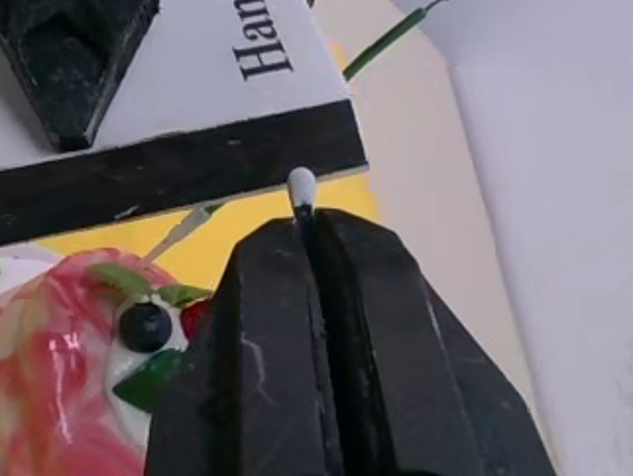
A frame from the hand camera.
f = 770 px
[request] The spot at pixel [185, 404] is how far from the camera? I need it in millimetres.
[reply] Around 68 mm
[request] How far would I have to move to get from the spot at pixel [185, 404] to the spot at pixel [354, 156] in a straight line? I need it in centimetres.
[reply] Around 6.1 cm
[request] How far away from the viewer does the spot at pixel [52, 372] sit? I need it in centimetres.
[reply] Around 20.4 cm
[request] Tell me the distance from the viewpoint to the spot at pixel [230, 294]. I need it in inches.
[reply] Around 3.1 in
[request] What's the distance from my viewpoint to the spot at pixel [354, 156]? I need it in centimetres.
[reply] Around 12.0 cm
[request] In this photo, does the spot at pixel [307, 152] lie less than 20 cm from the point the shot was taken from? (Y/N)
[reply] Y
